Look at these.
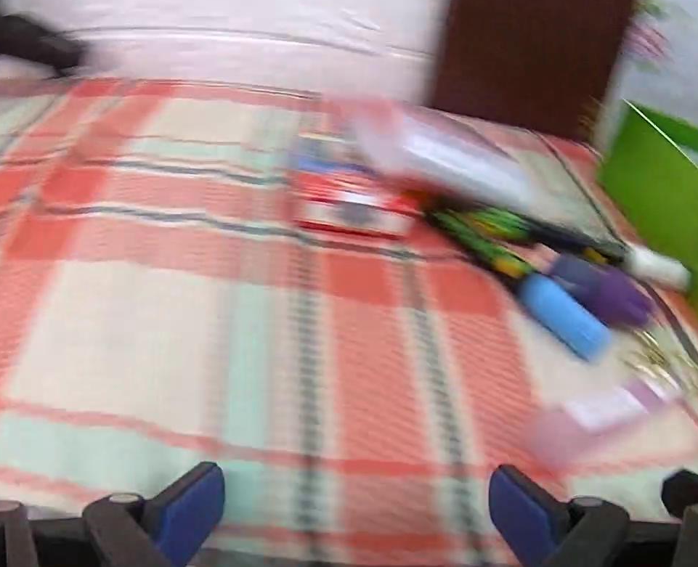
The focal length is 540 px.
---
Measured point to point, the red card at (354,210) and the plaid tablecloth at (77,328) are 0.14 m apart.
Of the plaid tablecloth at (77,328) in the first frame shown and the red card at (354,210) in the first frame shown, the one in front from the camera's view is the plaid tablecloth.
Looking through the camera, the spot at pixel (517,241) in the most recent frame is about 0.28 m away.
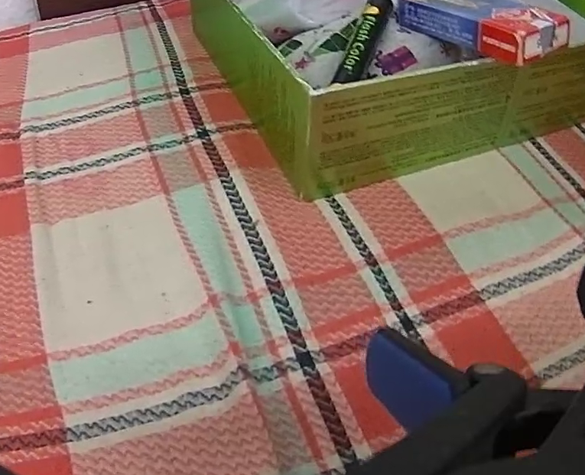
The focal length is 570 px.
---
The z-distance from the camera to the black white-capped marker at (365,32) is 0.29 m.
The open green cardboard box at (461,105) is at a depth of 0.29 m.
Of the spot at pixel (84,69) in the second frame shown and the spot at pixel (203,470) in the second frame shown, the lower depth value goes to the spot at pixel (203,470) in the second frame shown.
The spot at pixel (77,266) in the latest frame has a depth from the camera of 0.26 m.
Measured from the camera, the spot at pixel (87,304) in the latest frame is 0.24 m away.
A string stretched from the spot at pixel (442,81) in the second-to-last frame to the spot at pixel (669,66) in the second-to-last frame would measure 0.22 m.
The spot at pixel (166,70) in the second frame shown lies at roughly 0.38 m from the camera.
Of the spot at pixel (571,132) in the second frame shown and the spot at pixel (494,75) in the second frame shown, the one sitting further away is the spot at pixel (571,132) in the second frame shown.
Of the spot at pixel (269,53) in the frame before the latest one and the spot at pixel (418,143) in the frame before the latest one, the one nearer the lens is the spot at pixel (418,143) in the frame before the latest one.
